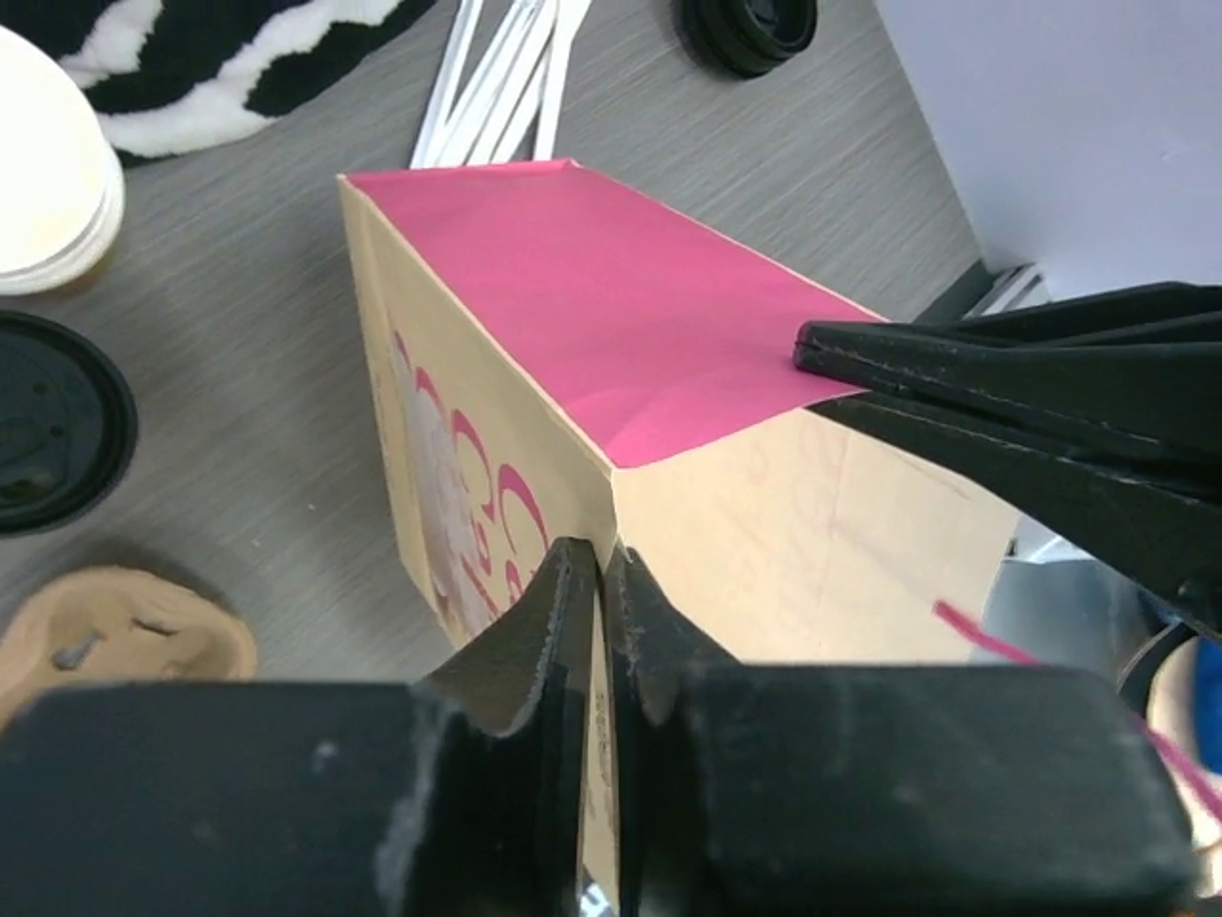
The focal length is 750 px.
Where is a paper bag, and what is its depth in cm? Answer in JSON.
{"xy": [583, 373], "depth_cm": 14.9}
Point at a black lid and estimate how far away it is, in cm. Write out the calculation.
Location: (65, 400)
Endpoints: (68, 331), (68, 520)
Size in pixels = 520 − 331 = 189 px
Physical size ≈ 7.6 cm
Distance from the camera = focal length × physical size / size in pixels = 750 × 7.6 / 189 = 30.2 cm
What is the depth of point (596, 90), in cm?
50.2
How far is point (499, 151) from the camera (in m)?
0.468
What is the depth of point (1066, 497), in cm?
11.7
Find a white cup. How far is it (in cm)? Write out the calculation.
Location: (62, 176)
Endpoints: (62, 69), (62, 283)
Size in pixels = 283 − 69 = 214 px
Physical size ≈ 7.6 cm
Distance from the camera = focal length × physical size / size in pixels = 750 × 7.6 / 214 = 26.6 cm
